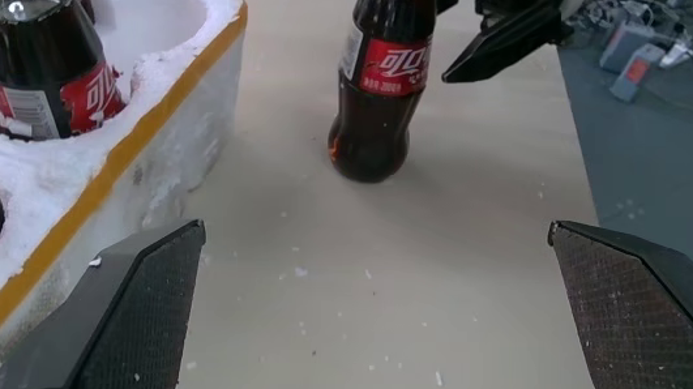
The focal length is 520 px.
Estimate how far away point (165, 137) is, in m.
0.250
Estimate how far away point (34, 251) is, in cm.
17.8
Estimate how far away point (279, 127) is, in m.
0.382
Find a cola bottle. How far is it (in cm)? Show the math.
Pixel: (381, 75)
Endpoints: (353, 26), (430, 38)
Size in the image = sqrt((430 - 353)^2 + (38 - 26)^2) = 78 px
Actual size ≈ 4.4 cm
Depth = focal length * actual size / size in the image = 520 * 4.4 / 78 = 29.3 cm
